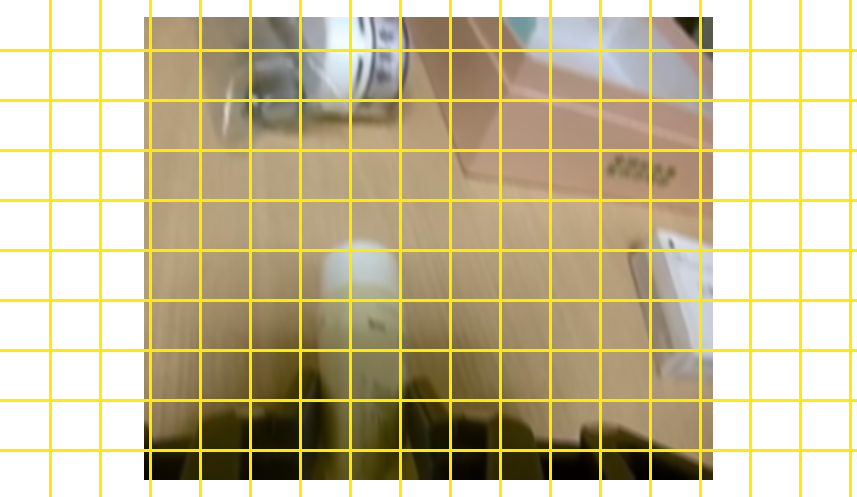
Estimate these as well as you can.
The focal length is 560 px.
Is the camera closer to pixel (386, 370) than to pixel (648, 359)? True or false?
true
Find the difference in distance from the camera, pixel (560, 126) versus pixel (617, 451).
17.0 cm
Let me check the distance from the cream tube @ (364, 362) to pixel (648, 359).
14.9 cm
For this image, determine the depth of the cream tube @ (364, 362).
14.4 cm
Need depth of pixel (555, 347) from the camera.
21.9 cm
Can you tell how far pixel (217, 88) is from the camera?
24.9 cm
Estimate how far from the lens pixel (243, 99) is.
22.1 cm
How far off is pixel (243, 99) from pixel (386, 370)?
13.9 cm
